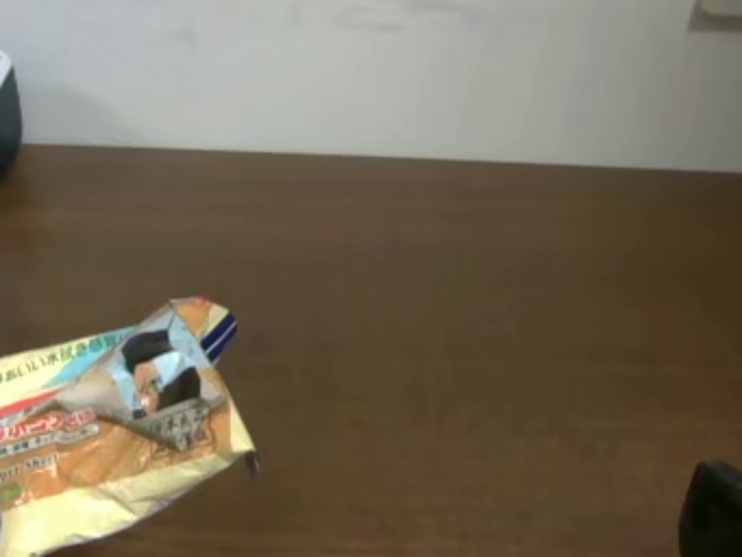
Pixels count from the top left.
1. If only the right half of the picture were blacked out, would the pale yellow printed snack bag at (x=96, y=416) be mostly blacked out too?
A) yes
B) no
B)
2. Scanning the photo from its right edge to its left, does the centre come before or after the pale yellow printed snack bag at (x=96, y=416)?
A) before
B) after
A)
